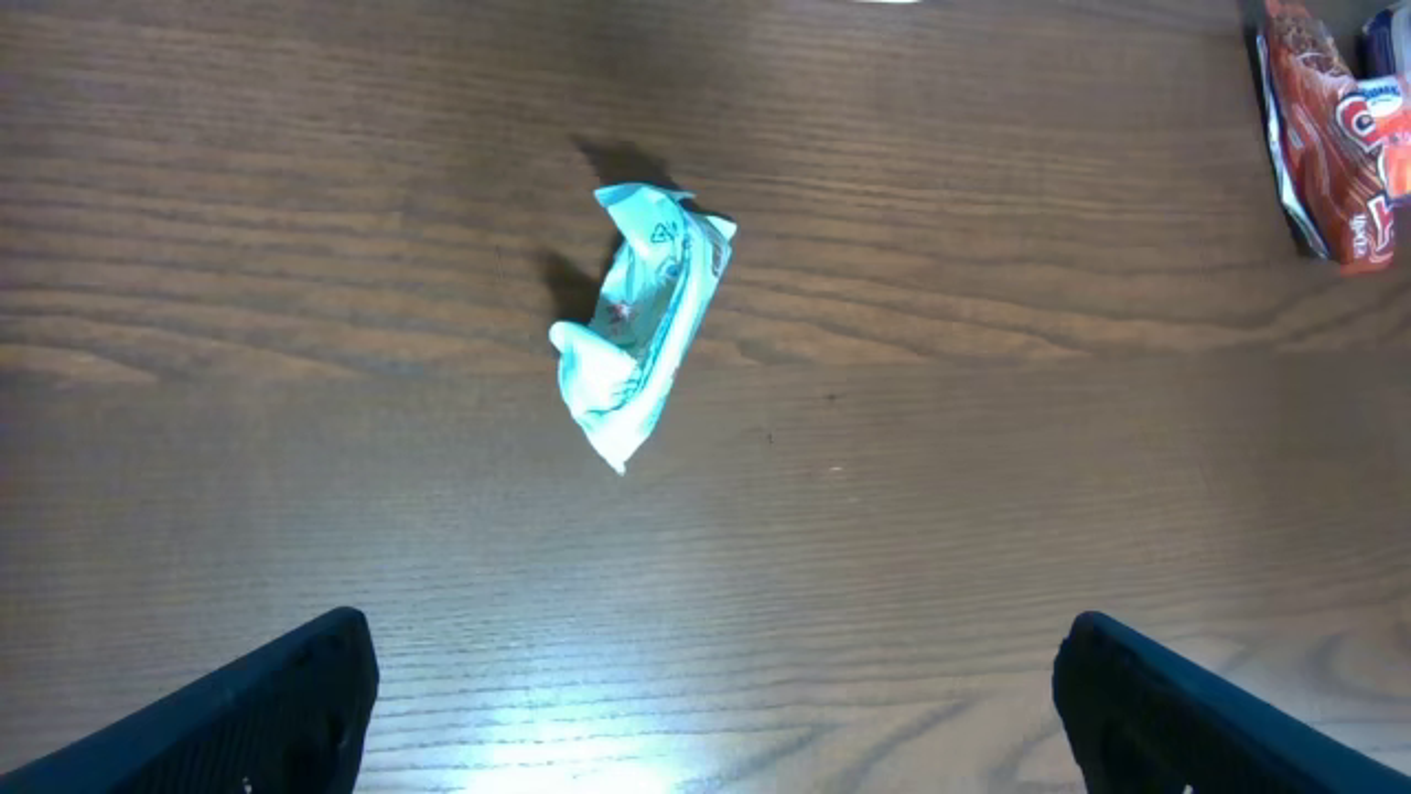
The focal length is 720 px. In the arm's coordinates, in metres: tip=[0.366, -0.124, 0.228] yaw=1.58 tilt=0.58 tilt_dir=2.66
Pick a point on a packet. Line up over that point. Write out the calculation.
Packet: at (620, 353)
Spot straight below the gripper: (553, 498)
Gap right in the picture ~ 0.021 m
Gap up in the picture ~ 0.060 m
Picture right, in the arm's axes = (cos(yaw), sin(yaw)) = (cos(1.58), sin(1.58)) = (-0.009, 1.000)
Picture up, in the arm's axes = (-sin(yaw), cos(yaw)) = (-1.000, -0.009)
Move = gap right * picture right + gap up * picture up = 0.021 * (-0.009, 1.000) + 0.060 * (-1.000, -0.009) = (-0.060, 0.020) m
New position = tip + move = (0.366, -0.124) + (-0.060, 0.020) = (0.306, -0.104) m
Distance to move = sqrt((-0.060)**2 + 0.020**2) = 0.063 m
Lined up before moving (within 0.02 m)? 0.063 >= 0.02, so no
